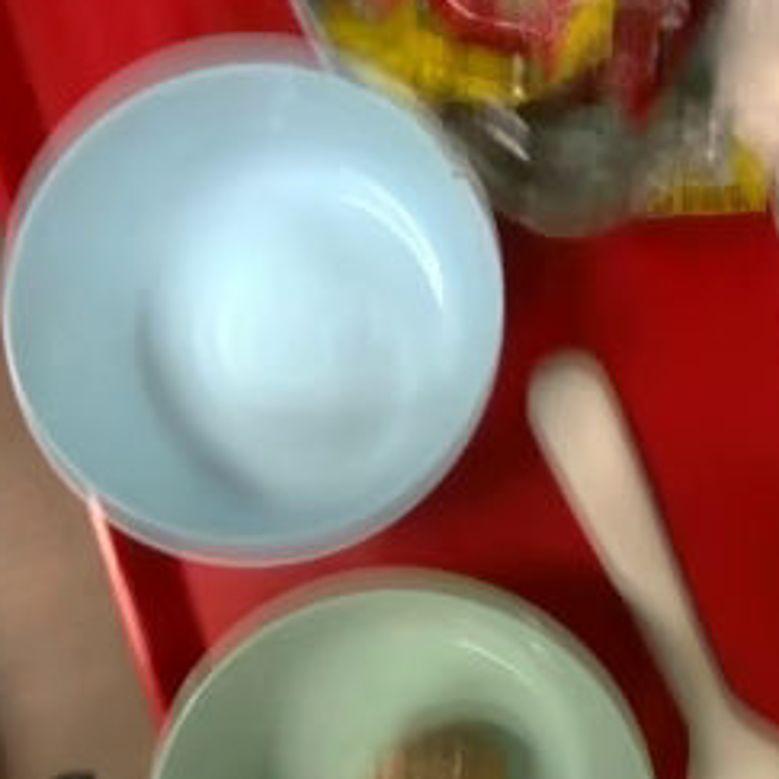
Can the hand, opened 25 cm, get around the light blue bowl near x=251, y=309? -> Yes.
